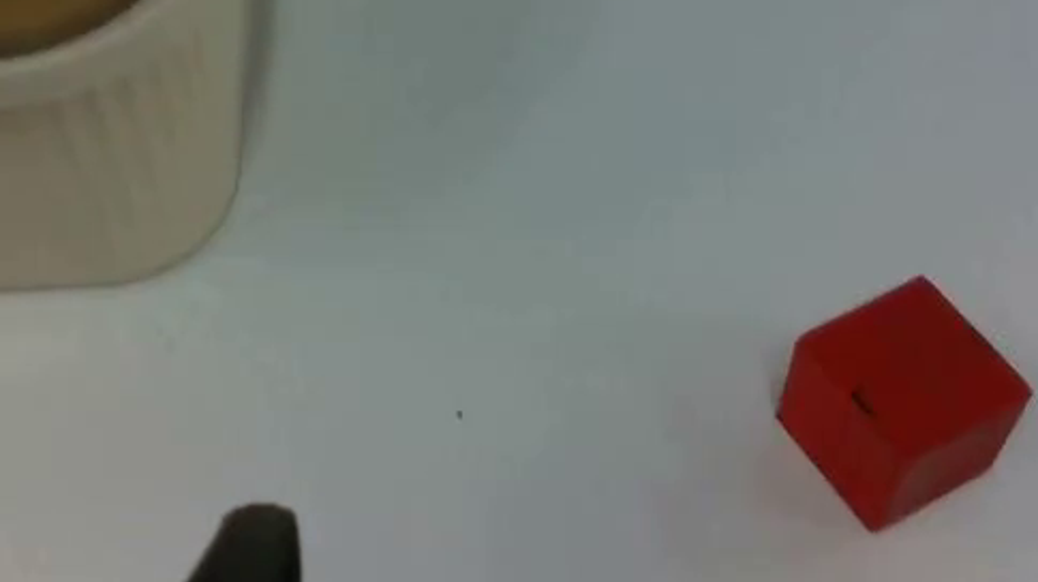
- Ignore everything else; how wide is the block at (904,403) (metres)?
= 0.065
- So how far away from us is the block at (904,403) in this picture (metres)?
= 0.393
